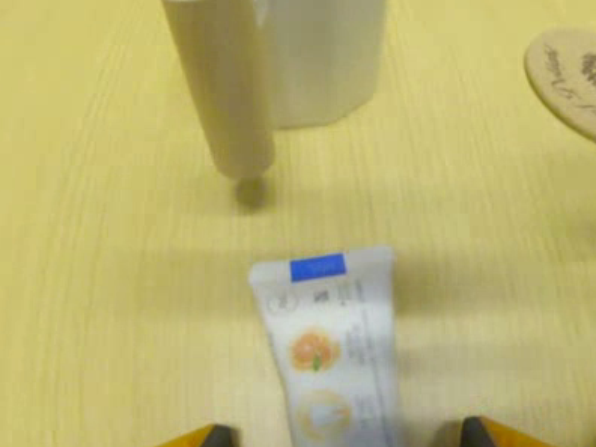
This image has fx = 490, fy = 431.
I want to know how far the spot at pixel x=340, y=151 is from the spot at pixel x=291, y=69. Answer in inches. 1.8
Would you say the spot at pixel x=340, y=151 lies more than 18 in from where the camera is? No
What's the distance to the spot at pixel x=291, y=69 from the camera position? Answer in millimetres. 175
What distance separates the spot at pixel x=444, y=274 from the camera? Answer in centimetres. 17.0
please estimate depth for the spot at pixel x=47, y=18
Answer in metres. 0.277
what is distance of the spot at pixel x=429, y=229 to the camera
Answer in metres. 0.179
